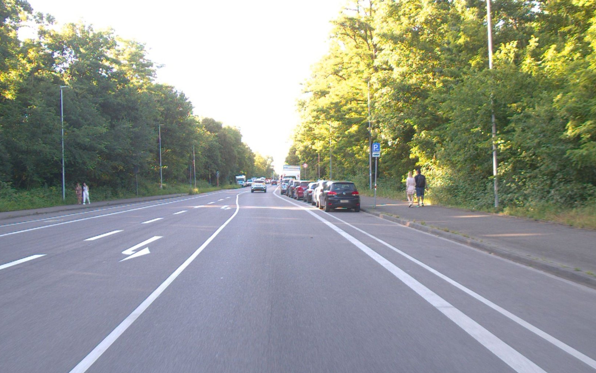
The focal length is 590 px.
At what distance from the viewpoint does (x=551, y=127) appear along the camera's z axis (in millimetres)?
19151

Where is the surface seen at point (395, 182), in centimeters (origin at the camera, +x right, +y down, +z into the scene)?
(717, -32, 4383)

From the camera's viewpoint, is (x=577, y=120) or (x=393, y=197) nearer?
(x=577, y=120)

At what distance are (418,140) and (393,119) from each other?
288cm

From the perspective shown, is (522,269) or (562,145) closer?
(522,269)

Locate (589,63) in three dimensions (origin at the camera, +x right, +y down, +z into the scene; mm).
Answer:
(9153, -3671, 18724)

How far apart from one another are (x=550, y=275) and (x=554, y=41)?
19367 mm

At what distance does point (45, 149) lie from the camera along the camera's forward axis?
42.4m

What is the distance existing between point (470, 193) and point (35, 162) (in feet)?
103

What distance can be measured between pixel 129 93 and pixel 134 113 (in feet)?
6.36

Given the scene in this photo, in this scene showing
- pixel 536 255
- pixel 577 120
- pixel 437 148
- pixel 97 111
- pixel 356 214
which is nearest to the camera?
pixel 536 255

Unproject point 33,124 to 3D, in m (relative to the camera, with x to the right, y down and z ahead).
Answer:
(-20.68, -4.63, 45.67)

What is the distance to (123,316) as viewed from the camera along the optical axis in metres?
6.62

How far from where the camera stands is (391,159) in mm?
42201

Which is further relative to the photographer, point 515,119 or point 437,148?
point 437,148

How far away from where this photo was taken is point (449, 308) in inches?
287

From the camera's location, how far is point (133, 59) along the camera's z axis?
66.4m

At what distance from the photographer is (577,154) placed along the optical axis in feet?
53.7

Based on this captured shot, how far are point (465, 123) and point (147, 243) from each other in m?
16.0

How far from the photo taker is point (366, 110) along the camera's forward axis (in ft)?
153

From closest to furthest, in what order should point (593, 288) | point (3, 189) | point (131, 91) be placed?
1. point (593, 288)
2. point (3, 189)
3. point (131, 91)

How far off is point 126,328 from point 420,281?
15.9 feet

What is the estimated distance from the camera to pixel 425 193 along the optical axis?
96.7ft
